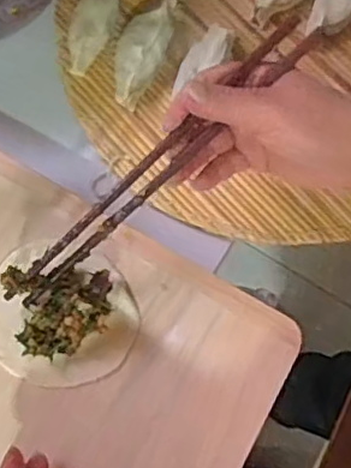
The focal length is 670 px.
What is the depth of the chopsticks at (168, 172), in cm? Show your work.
Edge pixels: (34, 302), (278, 61)
Physical size ≈ 21.2 cm
Apparent size = √((278 − 34)² + (302 − 61)²) = 343 px
Distance from the camera = focal length × physical size ÷ apparent size = 670 × 21.2 ÷ 343 = 41.4 cm
